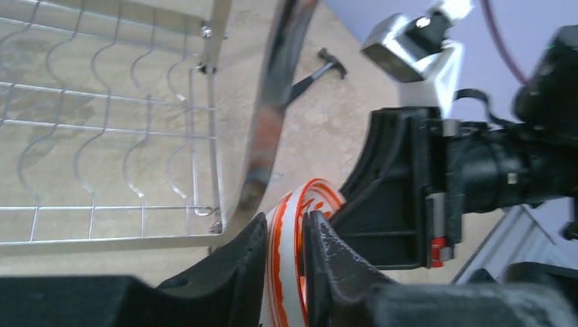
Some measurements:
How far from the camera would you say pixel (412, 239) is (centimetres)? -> Approx. 20.5 centimetres
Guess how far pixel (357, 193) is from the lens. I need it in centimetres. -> Approx. 20.8 centimetres
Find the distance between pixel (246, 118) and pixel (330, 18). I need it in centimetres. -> Approx. 35.2 centimetres
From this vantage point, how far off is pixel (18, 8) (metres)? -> Approx. 0.415 metres
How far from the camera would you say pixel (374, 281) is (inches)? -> Approx. 2.9 inches
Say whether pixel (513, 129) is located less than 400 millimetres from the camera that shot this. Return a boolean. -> True
